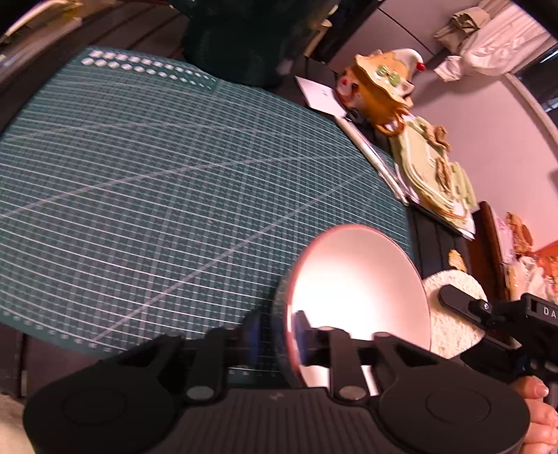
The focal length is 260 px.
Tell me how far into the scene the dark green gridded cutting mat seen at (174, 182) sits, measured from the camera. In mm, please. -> About 178 millimetres
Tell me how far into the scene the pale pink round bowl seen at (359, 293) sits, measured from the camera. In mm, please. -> About 175 millimetres
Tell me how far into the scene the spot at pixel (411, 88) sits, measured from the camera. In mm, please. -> About 268 millimetres
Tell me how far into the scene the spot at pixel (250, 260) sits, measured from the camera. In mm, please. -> About 186 millimetres
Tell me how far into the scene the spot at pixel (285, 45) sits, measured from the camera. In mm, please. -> About 218 millimetres
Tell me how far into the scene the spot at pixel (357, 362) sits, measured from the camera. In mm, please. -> About 72 millimetres
